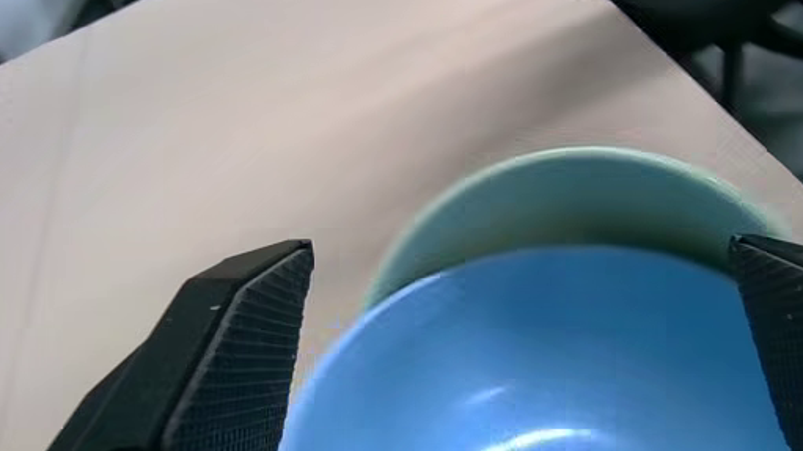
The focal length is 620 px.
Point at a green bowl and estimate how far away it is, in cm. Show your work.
Pixel: (568, 195)
Edges: (405, 233), (746, 198)
Size in the image = sqrt((746 - 405)^2 + (233 - 198)^2) = 343 px
True size ≈ 8.9 cm
Distance from the camera = focal length * true size / size in the image = 620 * 8.9 / 343 = 16.1 cm
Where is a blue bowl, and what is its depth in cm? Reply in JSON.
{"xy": [550, 414], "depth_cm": 19.2}
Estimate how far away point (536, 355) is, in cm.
19.1
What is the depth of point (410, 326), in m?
0.179
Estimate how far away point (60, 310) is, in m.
0.345
